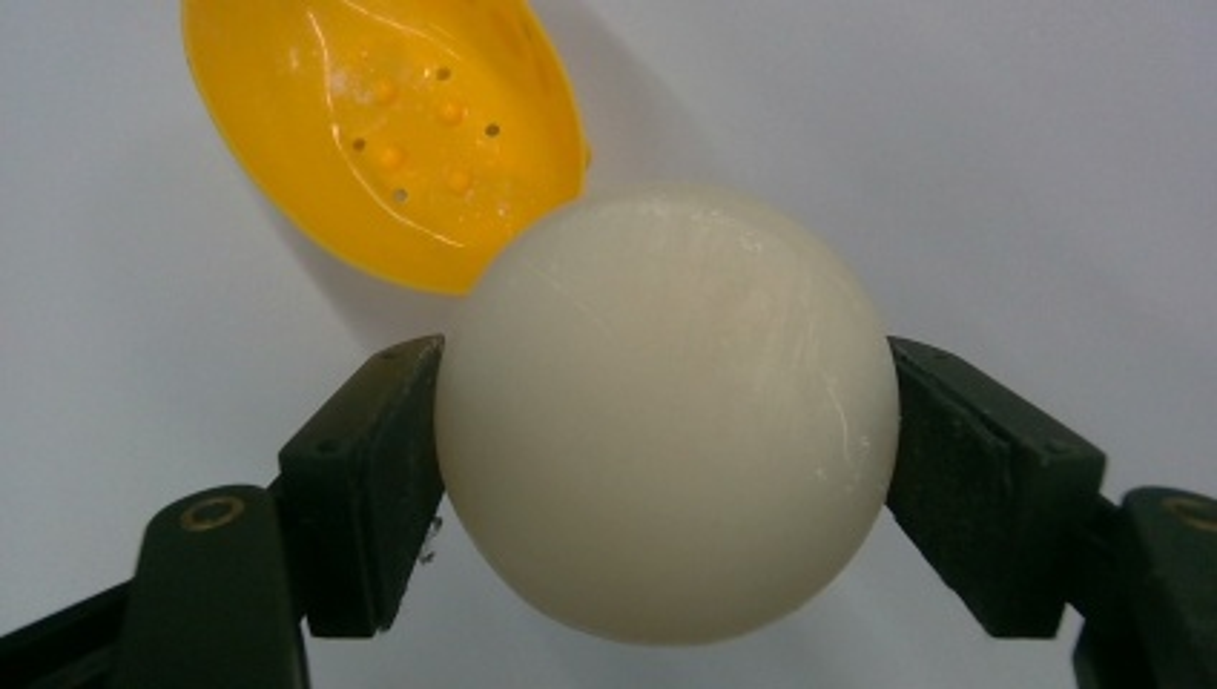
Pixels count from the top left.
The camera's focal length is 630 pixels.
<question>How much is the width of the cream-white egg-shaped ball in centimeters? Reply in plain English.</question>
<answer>Around 6.3cm, I'd say.</answer>
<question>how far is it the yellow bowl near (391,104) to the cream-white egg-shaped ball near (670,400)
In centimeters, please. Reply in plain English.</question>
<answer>It's about 14.1cm.</answer>
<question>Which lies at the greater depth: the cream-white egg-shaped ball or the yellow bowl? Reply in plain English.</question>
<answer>The yellow bowl, I'd say.</answer>
